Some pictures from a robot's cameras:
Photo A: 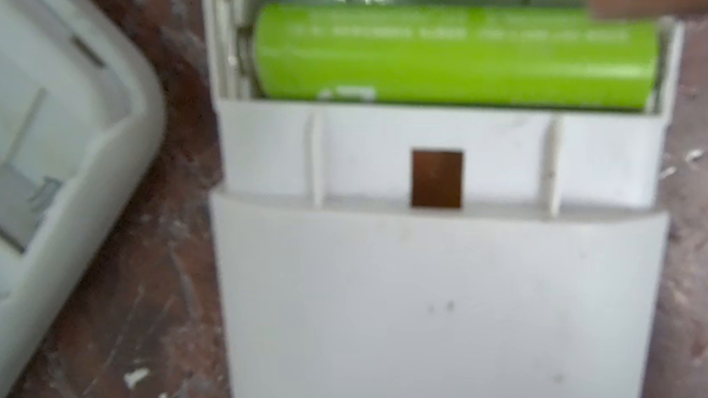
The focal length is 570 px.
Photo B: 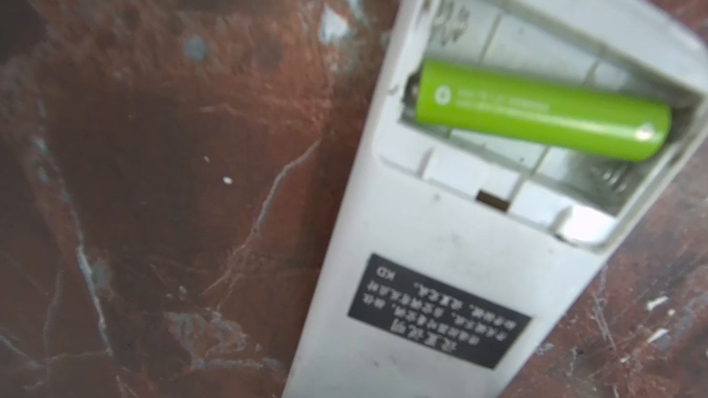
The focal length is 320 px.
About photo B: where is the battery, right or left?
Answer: right
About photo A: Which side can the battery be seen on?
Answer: right
